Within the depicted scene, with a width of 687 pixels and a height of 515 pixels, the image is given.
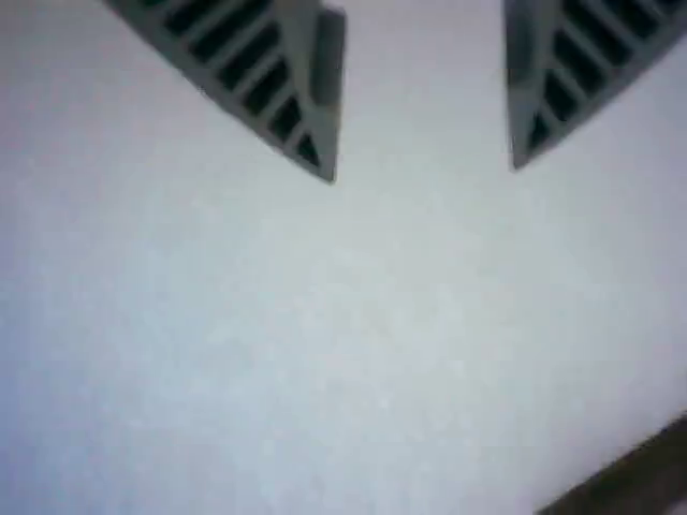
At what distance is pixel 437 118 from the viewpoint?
0.526 ft

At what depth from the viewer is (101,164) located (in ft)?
0.547

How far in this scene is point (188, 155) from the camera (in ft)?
0.543

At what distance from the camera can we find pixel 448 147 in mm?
167

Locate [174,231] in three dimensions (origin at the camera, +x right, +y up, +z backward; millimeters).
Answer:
(-59, 8, -184)

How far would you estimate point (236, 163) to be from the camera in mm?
168

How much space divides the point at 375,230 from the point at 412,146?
0.036 m

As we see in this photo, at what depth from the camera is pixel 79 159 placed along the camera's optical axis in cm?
16.5

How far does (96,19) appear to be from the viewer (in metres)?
0.139

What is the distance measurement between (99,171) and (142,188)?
15 millimetres

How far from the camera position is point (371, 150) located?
0.545ft

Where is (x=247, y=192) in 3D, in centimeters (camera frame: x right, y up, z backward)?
(-3.0, 2.1, -17.5)

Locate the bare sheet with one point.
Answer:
[344,355]

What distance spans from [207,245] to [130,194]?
33 millimetres

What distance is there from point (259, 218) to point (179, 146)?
0.038m
